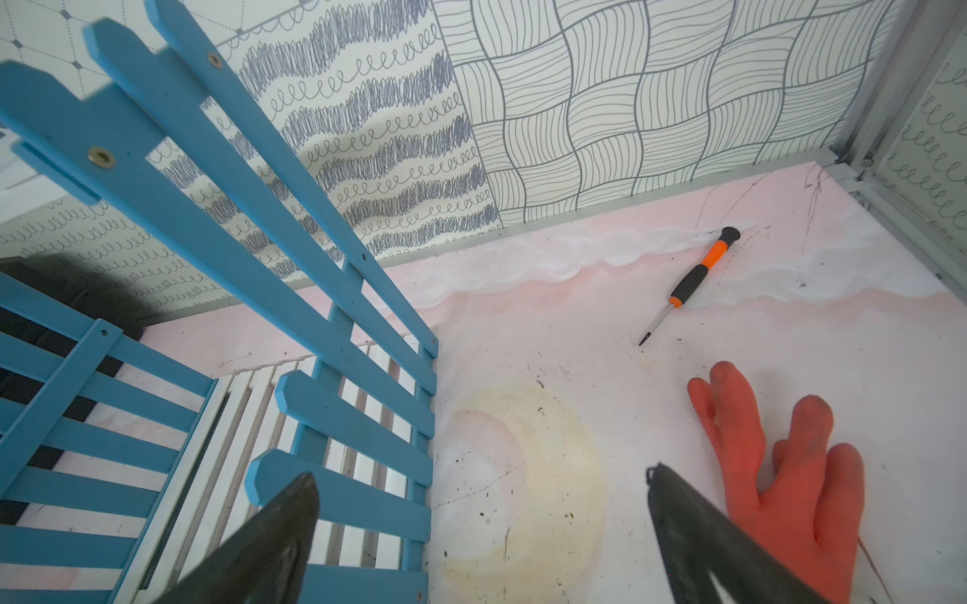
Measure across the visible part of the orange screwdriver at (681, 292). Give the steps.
Real span ~ 14.2 cm
Opposite edges: (638, 345), (735, 228)
Span in the image = sqrt((735 - 638)**2 + (345 - 228)**2) = 152 px
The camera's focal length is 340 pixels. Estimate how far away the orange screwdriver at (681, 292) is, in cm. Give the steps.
Distance from the camera = focal length * real span / span in the image = 340 * 14.2 / 152 = 31.8 cm
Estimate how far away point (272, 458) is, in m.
0.151
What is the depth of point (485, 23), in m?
0.294
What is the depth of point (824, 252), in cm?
29.2
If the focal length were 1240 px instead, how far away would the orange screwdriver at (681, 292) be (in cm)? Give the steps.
Distance from the camera = focal length * real span / span in the image = 1240 * 14.2 / 152 = 115.8 cm
